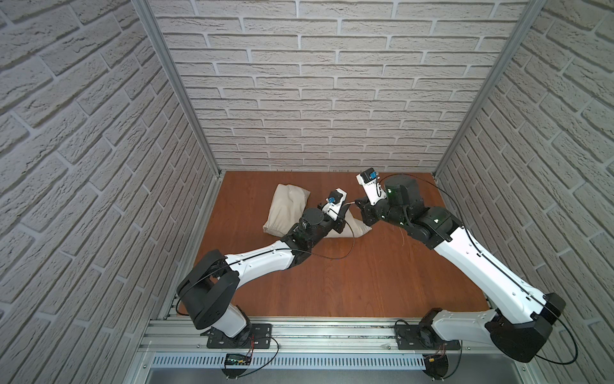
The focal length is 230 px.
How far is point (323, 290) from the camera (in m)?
0.85
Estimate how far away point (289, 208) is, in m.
1.01
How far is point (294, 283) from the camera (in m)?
0.87
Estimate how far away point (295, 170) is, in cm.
126.9
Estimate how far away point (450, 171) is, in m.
1.17
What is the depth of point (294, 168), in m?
1.26
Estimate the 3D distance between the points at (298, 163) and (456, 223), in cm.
87.0
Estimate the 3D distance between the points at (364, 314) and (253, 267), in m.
0.50
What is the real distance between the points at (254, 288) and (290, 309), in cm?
15.6
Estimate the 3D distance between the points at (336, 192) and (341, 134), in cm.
51.5
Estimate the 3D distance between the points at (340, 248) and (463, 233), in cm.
55.0
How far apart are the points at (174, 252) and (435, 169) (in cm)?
129.7
